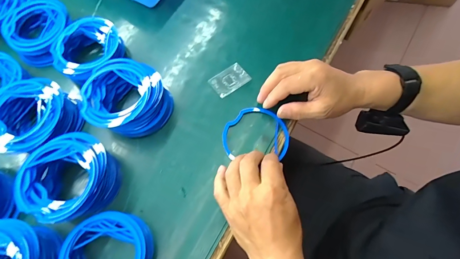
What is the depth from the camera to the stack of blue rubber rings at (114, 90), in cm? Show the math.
Opposite edges: (80, 104), (173, 104)
Real size parallel to the image plane ≈ 13.7 cm
Size in pixels = 173 - 80 = 93 px
Focal length ≈ 270 px
Depth = focal length · real size / size in pixels = 270 · 13.7 / 93 = 39.8 cm
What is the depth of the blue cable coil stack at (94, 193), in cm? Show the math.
Opposite edges: (14, 178), (120, 178)
Real size parallel to the image plane ≈ 14.0 cm
Size in pixels = 120 - 14 = 106 px
Depth = focal length · real size / size in pixels = 270 · 14.0 / 106 = 35.7 cm
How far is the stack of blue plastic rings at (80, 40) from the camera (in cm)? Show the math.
Opposite edges: (54, 67), (116, 27)
Real size parallel to the image plane ≈ 11.8 cm
Size in pixels = √((116 - 54)² + (67 - 27)²) = 74 px
Depth = focal length · real size / size in pixels = 270 · 11.8 / 74 = 43.1 cm
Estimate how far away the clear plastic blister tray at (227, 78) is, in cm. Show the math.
Opposite edges: (214, 90), (244, 70)
Real size parallel to the image plane ≈ 5.8 cm
Size in pixels = √((244 - 214)² + (90 - 70)²) = 36 px
Depth = focal length · real size / size in pixels = 270 · 5.8 / 36 = 43.5 cm
